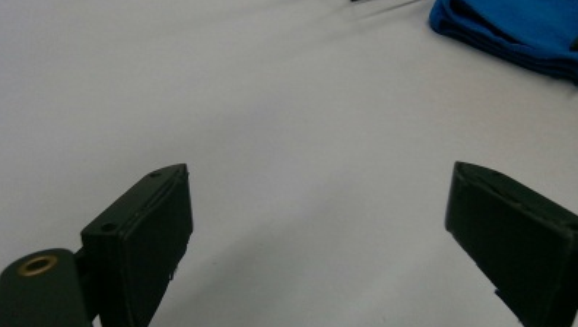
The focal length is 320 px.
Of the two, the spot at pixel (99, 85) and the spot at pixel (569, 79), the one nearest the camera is the spot at pixel (99, 85).
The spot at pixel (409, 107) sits 8 inches from the camera.
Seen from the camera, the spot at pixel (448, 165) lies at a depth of 7 inches.
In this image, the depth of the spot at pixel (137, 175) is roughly 6 inches.
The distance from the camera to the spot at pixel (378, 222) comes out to 6 inches.
